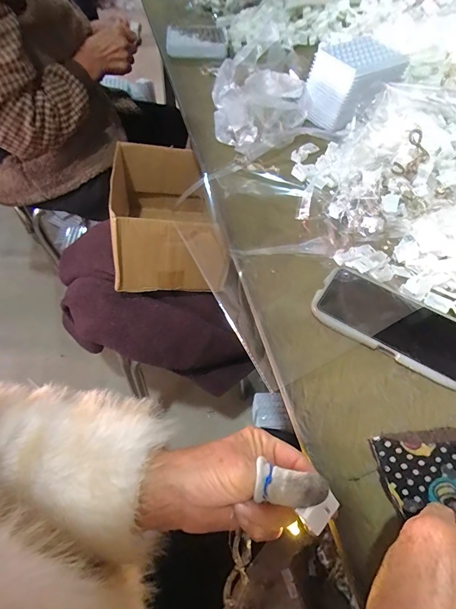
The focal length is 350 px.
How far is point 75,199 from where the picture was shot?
0.783 meters

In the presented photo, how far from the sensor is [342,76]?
543mm

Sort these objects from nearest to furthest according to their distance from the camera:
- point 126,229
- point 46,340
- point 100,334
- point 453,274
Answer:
point 453,274, point 126,229, point 100,334, point 46,340

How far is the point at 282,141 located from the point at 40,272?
1.090 meters

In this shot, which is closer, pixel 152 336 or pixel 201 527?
pixel 201 527

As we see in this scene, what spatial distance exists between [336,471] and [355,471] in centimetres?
1.7

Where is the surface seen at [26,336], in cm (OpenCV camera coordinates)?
(-64.6, 10.3, 110.8)

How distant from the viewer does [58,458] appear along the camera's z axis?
0.857 feet

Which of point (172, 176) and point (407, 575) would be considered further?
point (172, 176)

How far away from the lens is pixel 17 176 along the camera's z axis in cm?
73.9

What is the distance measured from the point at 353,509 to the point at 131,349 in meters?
0.435

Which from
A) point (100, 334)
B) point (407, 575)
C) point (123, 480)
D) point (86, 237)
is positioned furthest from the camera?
point (86, 237)

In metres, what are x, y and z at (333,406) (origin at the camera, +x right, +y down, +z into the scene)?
(0.101, 0.098, 0.332)

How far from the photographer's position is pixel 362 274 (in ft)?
1.347

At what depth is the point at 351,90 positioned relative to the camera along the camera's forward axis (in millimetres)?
539

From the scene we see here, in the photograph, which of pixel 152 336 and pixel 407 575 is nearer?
pixel 407 575

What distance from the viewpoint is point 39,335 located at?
1.116 meters

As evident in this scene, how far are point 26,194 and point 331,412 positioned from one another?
29.85 inches

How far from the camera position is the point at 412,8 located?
0.750 metres

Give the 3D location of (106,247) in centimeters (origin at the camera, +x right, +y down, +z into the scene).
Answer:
(-23.2, -10.8, 66.2)

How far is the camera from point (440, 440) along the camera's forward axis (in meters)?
0.310

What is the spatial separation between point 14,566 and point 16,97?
680mm

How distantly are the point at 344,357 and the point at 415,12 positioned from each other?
2.722 ft
